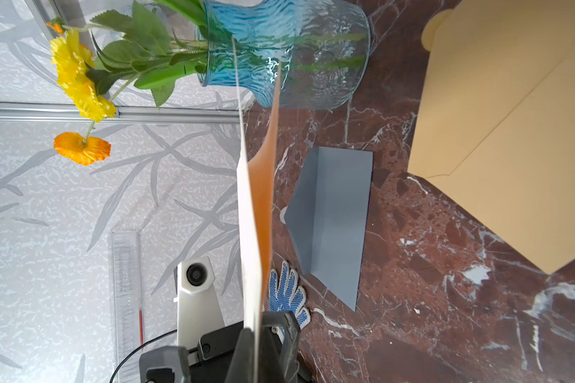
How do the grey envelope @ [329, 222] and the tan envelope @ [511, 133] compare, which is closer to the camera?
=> the tan envelope
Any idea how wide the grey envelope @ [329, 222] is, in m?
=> approximately 0.128 meters
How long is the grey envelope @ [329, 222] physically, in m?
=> approximately 0.217 meters
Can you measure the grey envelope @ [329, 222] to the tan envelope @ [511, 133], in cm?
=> approximately 23.6 centimeters
